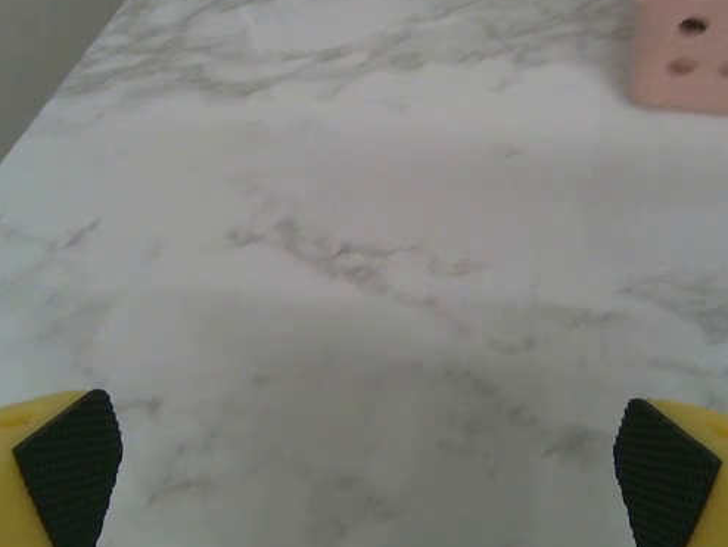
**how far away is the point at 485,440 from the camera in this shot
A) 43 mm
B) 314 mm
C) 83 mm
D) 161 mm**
D) 161 mm

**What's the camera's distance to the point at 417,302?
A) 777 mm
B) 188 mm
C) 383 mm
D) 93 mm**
B) 188 mm

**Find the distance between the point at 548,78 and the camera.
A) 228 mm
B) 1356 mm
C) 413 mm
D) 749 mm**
A) 228 mm

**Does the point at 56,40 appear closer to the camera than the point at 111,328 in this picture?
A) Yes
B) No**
B) No

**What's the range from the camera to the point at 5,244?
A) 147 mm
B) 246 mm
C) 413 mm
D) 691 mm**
B) 246 mm

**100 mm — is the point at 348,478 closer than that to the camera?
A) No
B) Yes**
A) No

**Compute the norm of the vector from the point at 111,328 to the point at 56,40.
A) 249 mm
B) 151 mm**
A) 249 mm

